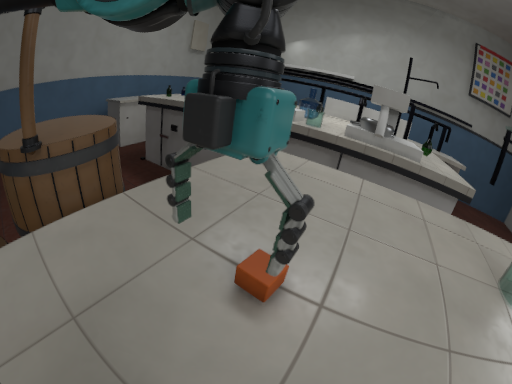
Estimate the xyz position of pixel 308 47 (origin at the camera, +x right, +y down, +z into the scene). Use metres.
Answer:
(1.208, -3.325, 4.399)

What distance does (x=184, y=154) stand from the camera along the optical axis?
0.21 meters

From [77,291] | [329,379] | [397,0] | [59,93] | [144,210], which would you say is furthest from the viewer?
[397,0]

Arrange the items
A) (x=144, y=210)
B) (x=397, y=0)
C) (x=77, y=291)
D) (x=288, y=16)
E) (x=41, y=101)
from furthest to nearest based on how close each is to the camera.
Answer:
(x=288, y=16)
(x=397, y=0)
(x=41, y=101)
(x=144, y=210)
(x=77, y=291)

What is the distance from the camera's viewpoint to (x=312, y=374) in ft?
0.58

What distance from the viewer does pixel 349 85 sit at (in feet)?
8.88

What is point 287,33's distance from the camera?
448.8 cm

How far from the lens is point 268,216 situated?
1.464ft

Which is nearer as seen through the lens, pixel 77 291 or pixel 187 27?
pixel 77 291

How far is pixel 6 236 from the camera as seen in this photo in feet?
3.49

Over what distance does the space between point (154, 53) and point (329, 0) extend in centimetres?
408.8

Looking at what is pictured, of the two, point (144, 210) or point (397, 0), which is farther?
point (397, 0)

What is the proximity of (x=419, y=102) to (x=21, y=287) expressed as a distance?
533.5 cm

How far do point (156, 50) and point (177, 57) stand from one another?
2.087ft

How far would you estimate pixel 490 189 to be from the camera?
3176 millimetres

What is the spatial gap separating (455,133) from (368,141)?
3.95m

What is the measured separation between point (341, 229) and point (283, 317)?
254mm

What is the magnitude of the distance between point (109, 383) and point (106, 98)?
4.61m

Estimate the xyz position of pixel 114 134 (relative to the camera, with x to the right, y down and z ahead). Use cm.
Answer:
(-35.8, -14.5, 48.5)

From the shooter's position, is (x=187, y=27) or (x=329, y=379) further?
(x=187, y=27)

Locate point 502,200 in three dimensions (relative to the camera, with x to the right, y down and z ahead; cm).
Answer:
(574.2, 19.8, 302.2)

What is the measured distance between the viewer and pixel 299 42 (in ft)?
14.59

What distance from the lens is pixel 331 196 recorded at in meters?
0.58
